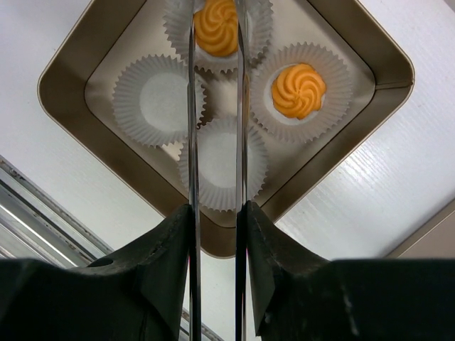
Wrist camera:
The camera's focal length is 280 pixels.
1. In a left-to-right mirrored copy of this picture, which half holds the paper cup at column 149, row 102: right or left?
right
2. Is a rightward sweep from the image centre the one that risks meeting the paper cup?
no
